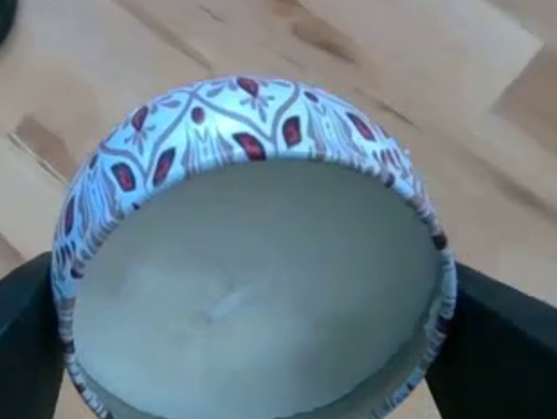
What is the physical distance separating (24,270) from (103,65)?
0.20 metres

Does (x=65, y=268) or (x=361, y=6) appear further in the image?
(x=361, y=6)

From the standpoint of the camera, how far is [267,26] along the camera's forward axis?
26.3 cm

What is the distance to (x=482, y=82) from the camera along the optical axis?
254 mm

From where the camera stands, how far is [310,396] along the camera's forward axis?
109 mm

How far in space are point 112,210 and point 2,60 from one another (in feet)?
0.81

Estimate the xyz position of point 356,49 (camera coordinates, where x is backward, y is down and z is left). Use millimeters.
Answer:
(-259, -70, -33)

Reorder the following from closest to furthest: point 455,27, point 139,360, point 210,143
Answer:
point 210,143, point 139,360, point 455,27

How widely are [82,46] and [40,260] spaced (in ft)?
0.67

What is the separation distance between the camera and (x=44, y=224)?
281mm

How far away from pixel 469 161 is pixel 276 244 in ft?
0.60

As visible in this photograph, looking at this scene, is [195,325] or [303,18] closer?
[195,325]

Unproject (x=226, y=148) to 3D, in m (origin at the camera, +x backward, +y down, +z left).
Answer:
(-0.076, -0.008, 0.007)

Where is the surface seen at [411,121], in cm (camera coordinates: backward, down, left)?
(-25.8, -3.8, -5.5)

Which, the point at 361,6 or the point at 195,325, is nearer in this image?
the point at 195,325

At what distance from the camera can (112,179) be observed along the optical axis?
8.0cm

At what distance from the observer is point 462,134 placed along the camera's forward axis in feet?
0.84

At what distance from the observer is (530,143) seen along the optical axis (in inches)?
9.95

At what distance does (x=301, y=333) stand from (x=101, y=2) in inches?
8.92

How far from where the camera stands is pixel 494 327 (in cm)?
8.5

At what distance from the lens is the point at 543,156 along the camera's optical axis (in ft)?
0.83

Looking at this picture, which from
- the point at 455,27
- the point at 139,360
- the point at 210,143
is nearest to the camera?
the point at 210,143

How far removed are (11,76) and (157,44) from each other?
3.14 inches
